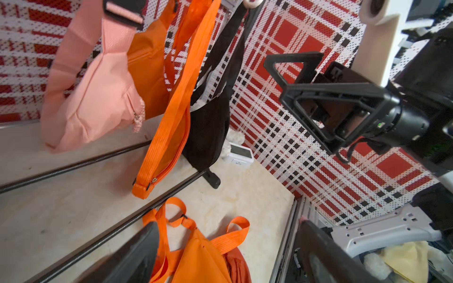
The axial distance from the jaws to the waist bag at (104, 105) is 14.9 centimeters.
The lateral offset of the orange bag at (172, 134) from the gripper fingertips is 10.5 centimeters left.
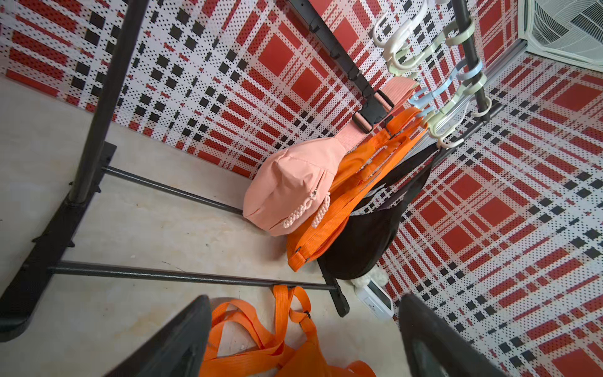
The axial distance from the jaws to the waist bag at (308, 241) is 30.4 centimeters.
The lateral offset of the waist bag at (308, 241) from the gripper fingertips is 1.0 centimeters right.
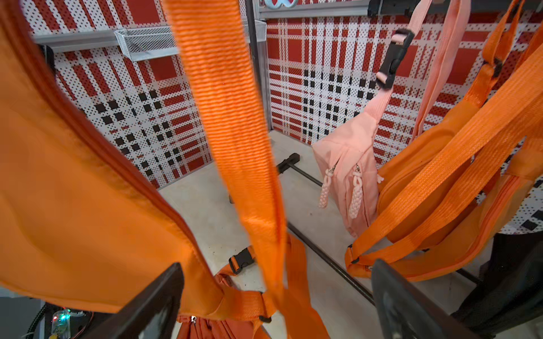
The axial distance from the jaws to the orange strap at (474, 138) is 13.3 centimeters.
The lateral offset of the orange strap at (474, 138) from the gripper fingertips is 21.2 centimeters right.
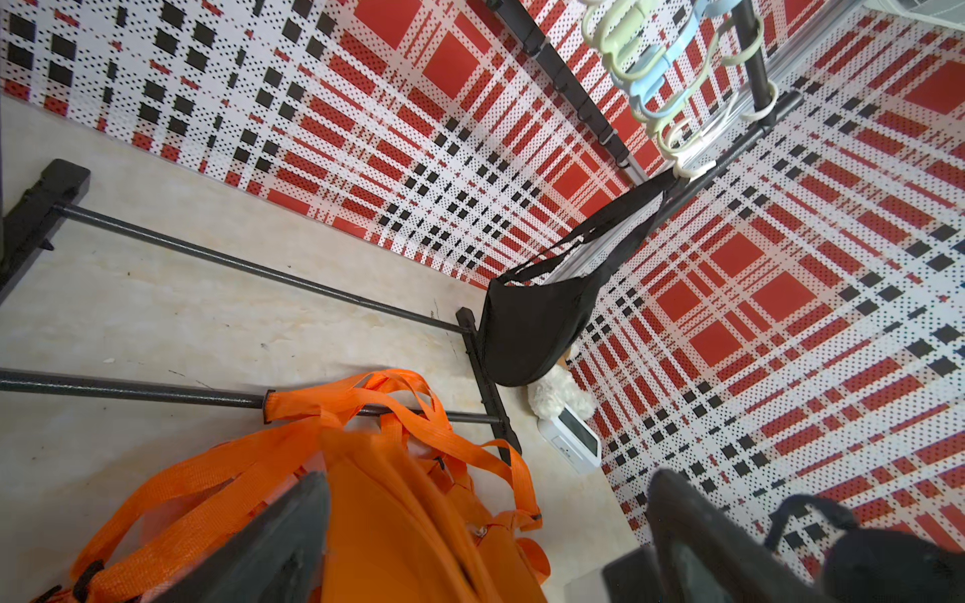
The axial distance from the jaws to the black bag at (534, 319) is 40.1 centimeters.
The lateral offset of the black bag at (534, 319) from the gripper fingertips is 7.5 centimeters right.
